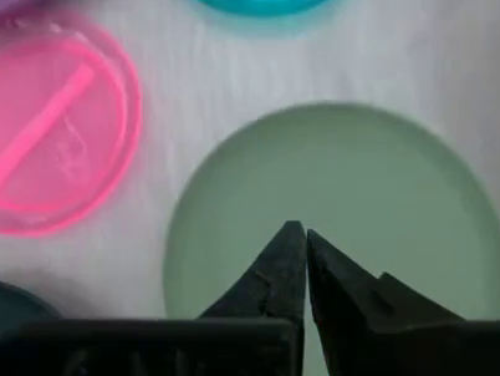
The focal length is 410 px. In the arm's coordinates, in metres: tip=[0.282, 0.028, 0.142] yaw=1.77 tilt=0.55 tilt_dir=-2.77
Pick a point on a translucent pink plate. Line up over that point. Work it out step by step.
Translucent pink plate: pixel (29, 121)
Going straight down, the gripper lands at: (301, 239)
Offset right in the image: about -0.188 m
Offset up in the image: about 0.080 m
Image right, in the arm's axes = (cos(yaw), sin(yaw)) = (cos(1.77), sin(1.77)) = (-0.198, 0.980)
Image up, in the arm's axes = (-sin(yaw), cos(yaw)) = (-0.980, -0.198)
Move = offset right * image right + offset up * image up = -0.188 * (-0.198, 0.980) + 0.080 * (-0.980, -0.198) = (-0.041, -0.200) m
Goal = tip + move = (0.282, 0.028) + (-0.041, -0.200) = (0.241, -0.172) m
Distance to move = sqrt((-0.041)^2 + (-0.200)^2) = 0.204 m
Already lined up (within 0.02 m)? 0.204 >= 0.02, so no
